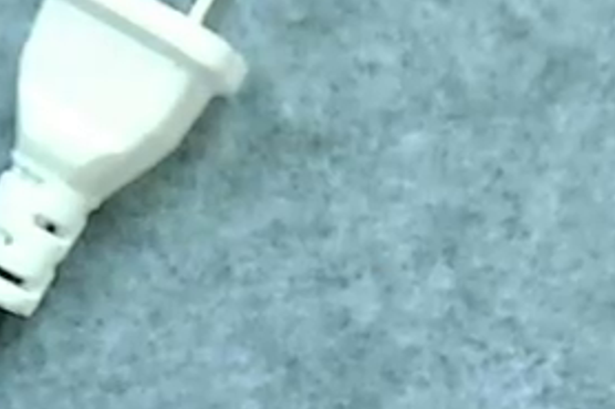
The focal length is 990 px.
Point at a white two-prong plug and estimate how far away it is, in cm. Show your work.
Pixel: (122, 69)
Opposite edges: (21, 68), (198, 114)
Apparent size = sqrt((198 - 21)^2 + (114 - 68)^2) = 183 px
Physical size: about 2.0 cm
Depth = focal length * physical size / apparent size = 990 * 2.0 / 183 = 10.8 cm
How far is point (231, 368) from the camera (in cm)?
12.1
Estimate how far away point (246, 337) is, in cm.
12.1
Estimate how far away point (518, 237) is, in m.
0.122
